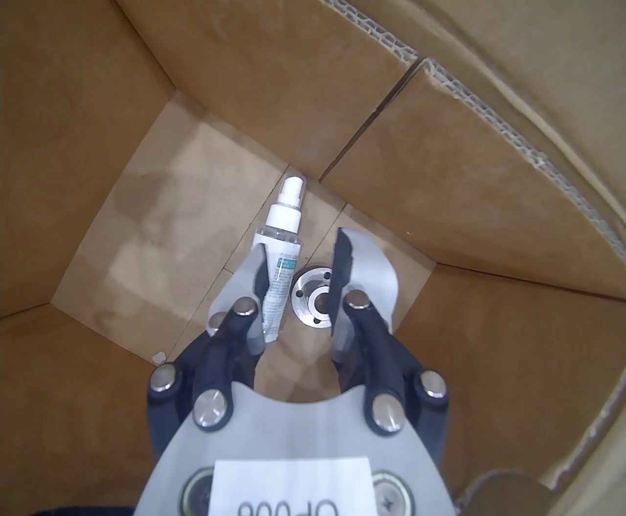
Find the depth of point (119, 438).
Answer:
approx. 14 cm
Which lies at a shorter distance from the camera: point (93, 213) or point (83, 15)?
Answer:
point (83, 15)
Give the depth of point (77, 317) relative to the camera.
Answer:
approx. 20 cm
From where this photo was taken, how far away is point (391, 361)?
Answer:
approx. 7 cm
As seen in the photo, which lies farther from the camera: point (270, 80) or point (434, 97)?
Answer:
point (270, 80)
